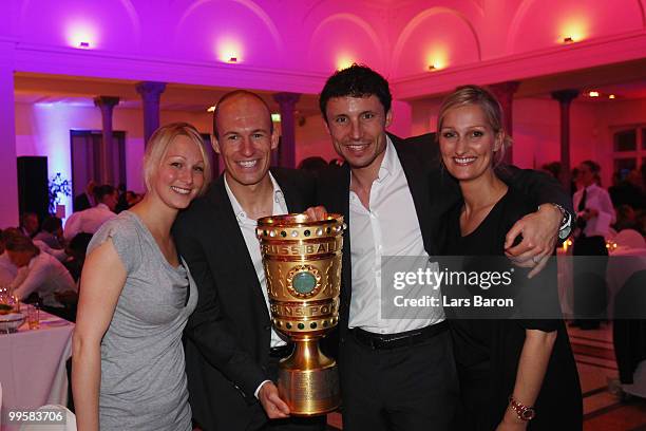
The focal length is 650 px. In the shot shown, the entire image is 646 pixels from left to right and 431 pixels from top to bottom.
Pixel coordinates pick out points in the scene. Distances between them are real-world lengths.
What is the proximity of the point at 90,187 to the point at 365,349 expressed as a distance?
9342mm

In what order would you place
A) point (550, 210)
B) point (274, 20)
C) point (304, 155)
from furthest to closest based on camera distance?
point (304, 155) → point (274, 20) → point (550, 210)

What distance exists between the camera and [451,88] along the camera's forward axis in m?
12.8

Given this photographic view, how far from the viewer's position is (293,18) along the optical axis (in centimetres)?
1290

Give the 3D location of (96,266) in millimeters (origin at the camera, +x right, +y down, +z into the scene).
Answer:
(-676, 153, 1935)

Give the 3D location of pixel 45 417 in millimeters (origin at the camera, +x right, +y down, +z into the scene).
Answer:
(-639, 466, 1494)

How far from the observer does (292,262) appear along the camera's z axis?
195cm

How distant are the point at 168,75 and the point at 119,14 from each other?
1256 mm

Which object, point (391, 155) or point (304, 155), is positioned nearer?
point (391, 155)

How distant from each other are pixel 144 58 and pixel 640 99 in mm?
13851

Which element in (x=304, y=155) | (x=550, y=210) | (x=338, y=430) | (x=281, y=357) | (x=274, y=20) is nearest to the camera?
(x=550, y=210)

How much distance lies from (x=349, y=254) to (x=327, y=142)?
52.8ft

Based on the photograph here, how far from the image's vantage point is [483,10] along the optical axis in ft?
40.7

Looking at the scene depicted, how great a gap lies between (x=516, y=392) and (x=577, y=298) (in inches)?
234

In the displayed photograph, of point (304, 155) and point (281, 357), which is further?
point (304, 155)

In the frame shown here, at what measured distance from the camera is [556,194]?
2027 millimetres

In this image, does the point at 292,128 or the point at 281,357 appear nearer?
the point at 281,357

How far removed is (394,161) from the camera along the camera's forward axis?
8.25 feet

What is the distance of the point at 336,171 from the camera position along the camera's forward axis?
2.60 metres

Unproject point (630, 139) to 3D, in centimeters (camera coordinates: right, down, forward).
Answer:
(892, -219, 1878)

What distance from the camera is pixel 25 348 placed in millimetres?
3996

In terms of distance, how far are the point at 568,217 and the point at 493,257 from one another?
0.87 ft

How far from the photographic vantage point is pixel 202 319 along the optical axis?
87.3 inches
